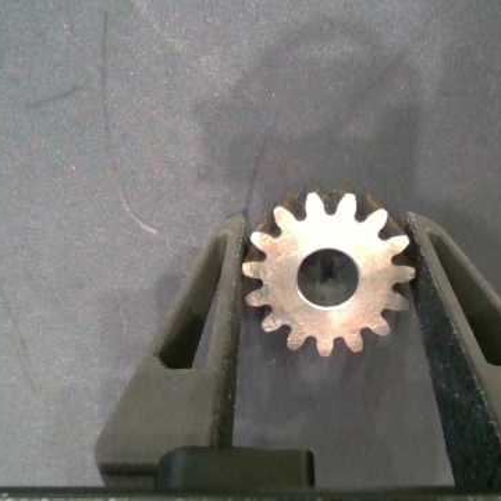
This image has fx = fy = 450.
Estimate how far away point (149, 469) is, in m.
0.06
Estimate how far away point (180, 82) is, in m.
0.12
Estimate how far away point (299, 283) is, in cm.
11.8
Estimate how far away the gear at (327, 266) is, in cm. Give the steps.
Physical size ≈ 3.7 cm
Edges: (318, 195), (337, 337)
Size in pixels = √((337 - 318)² + (337 - 195)²) = 143 px
Depth = focal length × physical size / size in pixels = 450 × 3.7 / 143 = 11.6 cm
